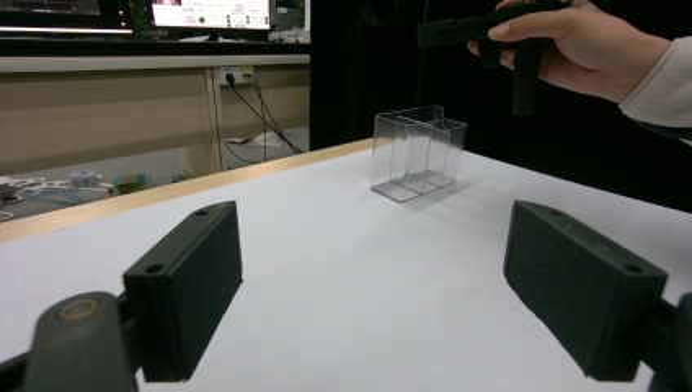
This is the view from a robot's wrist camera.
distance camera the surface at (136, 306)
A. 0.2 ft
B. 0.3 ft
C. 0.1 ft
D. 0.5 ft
A
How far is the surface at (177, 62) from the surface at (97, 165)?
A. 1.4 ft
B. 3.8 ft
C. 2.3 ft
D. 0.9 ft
B
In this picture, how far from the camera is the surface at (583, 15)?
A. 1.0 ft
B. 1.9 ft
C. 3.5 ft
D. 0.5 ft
A
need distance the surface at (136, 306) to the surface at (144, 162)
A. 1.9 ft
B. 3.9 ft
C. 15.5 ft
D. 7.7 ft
D
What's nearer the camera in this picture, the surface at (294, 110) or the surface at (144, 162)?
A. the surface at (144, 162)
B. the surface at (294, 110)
B
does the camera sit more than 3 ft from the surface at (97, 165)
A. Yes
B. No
A
